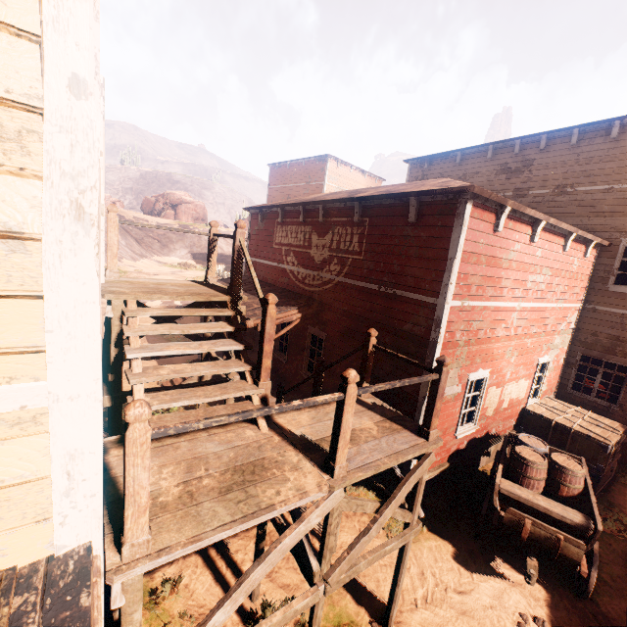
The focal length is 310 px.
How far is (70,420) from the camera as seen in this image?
1.31 m

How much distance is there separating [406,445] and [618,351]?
1089 centimetres

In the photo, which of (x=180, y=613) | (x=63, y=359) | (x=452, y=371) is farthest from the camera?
(x=452, y=371)

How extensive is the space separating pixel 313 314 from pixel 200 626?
774 cm

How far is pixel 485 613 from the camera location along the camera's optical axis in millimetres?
5387

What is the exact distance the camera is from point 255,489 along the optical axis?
3045 millimetres

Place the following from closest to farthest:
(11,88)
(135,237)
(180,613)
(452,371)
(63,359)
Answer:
(11,88) < (63,359) < (180,613) < (452,371) < (135,237)

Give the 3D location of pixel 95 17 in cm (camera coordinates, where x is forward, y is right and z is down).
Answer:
(109, -76, -103)

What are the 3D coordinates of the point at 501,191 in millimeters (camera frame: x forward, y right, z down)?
(13320, 7971, -5182)

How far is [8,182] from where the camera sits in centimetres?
107

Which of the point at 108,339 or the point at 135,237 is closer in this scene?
the point at 108,339

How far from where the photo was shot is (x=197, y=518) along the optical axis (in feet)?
8.69

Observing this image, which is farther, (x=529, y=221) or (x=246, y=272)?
(x=246, y=272)

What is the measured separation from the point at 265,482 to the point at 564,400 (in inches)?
511

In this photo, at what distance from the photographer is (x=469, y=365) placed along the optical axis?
7.33m

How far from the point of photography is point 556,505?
237 inches

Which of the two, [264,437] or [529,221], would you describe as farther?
[529,221]

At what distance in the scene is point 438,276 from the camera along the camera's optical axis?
628cm

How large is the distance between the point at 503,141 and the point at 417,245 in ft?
33.6

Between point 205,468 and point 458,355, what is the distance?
5674mm

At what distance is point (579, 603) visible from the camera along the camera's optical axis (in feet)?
18.9

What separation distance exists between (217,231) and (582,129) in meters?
13.4

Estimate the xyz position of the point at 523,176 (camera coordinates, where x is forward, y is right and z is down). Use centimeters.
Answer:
(1261, 845, -550)
